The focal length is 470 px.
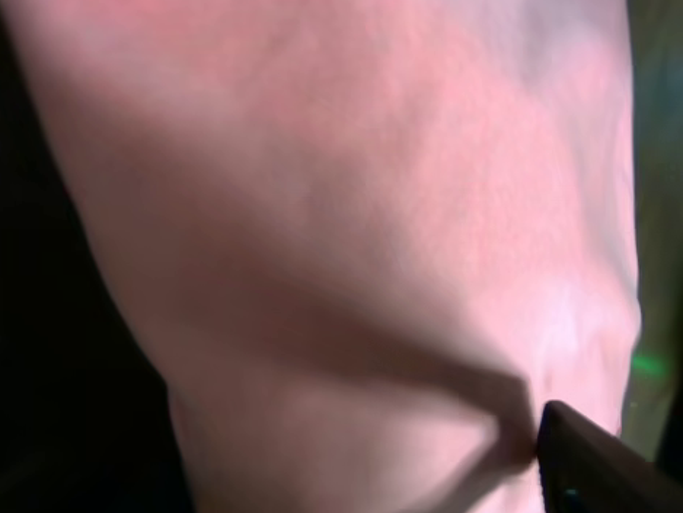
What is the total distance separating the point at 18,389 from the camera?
8.5cm

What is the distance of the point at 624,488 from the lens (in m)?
0.061

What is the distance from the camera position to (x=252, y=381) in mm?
82

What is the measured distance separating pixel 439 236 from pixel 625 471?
61 millimetres

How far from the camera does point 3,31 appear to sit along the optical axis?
80 millimetres

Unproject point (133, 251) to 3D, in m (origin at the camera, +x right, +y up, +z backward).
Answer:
(-0.034, 0.001, -0.080)

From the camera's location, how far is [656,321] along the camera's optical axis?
0.924 ft

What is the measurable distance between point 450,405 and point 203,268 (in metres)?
0.058

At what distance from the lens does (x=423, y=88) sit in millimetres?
113

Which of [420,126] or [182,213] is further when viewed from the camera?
[420,126]

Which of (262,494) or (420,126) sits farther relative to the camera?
(420,126)

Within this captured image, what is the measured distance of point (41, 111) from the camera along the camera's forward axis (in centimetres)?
7.9

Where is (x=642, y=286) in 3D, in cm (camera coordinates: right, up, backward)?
(17.5, -1.7, -26.3)

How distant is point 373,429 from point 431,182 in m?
0.057

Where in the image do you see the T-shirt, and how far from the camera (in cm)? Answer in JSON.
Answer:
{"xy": [337, 214], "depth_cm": 9.4}

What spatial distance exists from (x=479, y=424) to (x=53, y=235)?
9.2 centimetres

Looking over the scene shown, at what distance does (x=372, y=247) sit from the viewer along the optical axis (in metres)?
0.097

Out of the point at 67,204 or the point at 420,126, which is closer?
the point at 67,204
